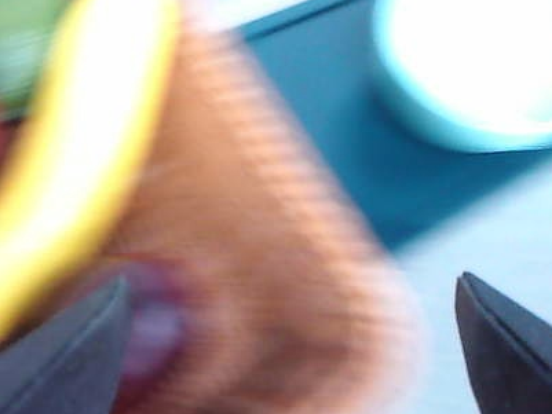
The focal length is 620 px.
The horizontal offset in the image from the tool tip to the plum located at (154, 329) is 50 mm left.
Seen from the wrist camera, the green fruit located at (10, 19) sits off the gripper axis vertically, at 26 mm up.
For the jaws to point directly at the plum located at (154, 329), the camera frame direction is down.
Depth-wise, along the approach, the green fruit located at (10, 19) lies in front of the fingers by 171 mm.
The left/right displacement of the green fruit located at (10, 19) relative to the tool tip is 126 mm left.
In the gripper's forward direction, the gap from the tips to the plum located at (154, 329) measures 76 mm.
